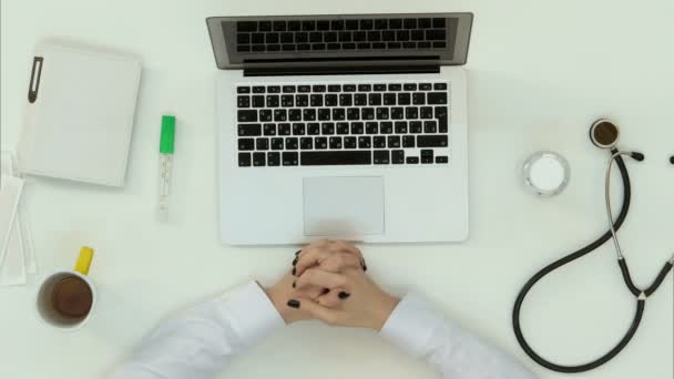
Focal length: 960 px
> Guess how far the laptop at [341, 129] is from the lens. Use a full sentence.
Along the camera's viewing axis, the laptop at [341, 129] is 125 cm out.
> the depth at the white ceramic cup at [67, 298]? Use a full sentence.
The white ceramic cup at [67, 298] is at a depth of 124 cm.
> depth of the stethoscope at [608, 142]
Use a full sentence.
The depth of the stethoscope at [608, 142] is 126 cm.
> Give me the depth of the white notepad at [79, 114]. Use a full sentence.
The white notepad at [79, 114] has a depth from the camera of 125 cm.
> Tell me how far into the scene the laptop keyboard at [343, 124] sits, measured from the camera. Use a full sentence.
The camera sees the laptop keyboard at [343, 124] at a depth of 125 cm.
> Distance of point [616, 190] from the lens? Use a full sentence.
The camera is separated from point [616, 190] by 128 cm.
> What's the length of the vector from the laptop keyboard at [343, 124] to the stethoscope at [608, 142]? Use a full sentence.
The actual distance between the laptop keyboard at [343, 124] and the stethoscope at [608, 142] is close to 35 cm.
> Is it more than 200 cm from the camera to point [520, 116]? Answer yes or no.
no
